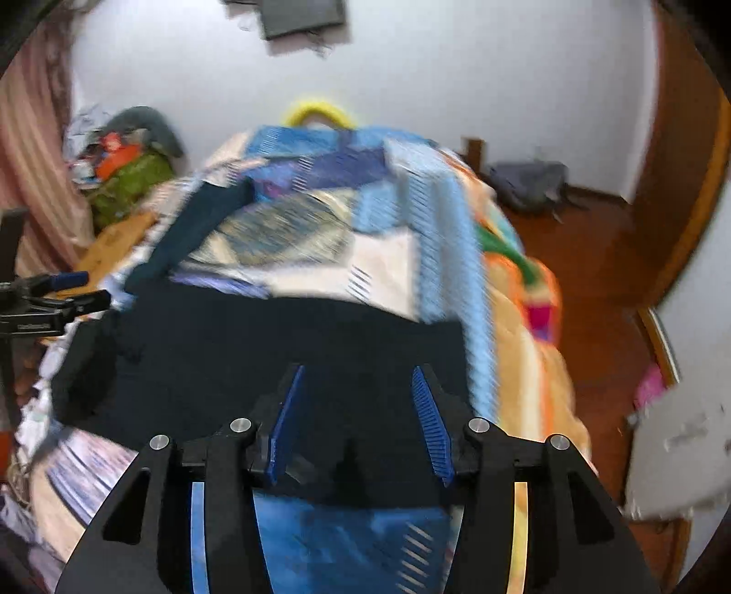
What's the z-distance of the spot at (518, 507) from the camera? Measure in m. 0.167 m
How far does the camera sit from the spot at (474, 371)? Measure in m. 0.251 m
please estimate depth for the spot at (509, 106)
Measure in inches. 41.7 in
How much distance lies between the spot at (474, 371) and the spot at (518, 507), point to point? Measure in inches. 5.6 in
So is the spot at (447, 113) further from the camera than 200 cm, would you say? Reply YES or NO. NO
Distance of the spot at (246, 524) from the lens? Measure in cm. 4.3 cm
